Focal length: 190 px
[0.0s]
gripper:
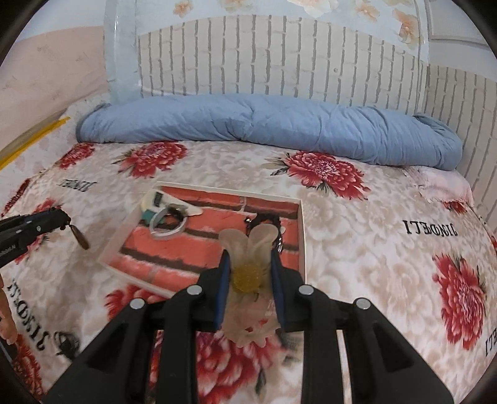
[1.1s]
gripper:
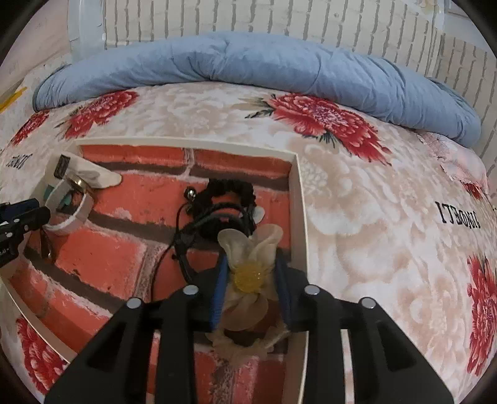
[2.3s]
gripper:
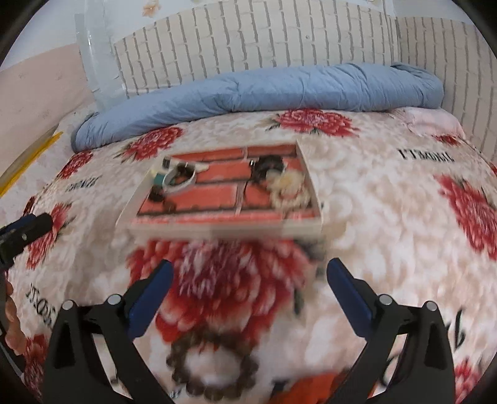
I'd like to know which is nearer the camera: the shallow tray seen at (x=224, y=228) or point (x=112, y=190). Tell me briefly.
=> Going with the shallow tray seen at (x=224, y=228).
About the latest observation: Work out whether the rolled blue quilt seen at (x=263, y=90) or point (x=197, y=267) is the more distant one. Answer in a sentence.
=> The more distant is the rolled blue quilt seen at (x=263, y=90).
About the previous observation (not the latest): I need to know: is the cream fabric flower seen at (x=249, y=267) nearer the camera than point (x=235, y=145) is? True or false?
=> true
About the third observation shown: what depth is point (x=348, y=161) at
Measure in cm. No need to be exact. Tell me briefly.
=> Depth: 35 cm.
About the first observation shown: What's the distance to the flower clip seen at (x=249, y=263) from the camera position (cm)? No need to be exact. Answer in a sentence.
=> Its depth is about 11 cm.
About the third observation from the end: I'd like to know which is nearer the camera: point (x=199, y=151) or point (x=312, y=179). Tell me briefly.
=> Point (x=312, y=179), I think.
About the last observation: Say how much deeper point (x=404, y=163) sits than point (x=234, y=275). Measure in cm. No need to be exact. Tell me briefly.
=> 11 cm farther.
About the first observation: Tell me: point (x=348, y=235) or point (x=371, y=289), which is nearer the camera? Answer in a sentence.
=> The closer one is point (x=371, y=289).
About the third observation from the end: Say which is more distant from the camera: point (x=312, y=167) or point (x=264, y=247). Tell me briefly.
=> Point (x=312, y=167), I'd say.
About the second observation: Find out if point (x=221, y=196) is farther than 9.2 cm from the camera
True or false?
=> true
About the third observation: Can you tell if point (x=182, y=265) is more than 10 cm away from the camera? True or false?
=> true
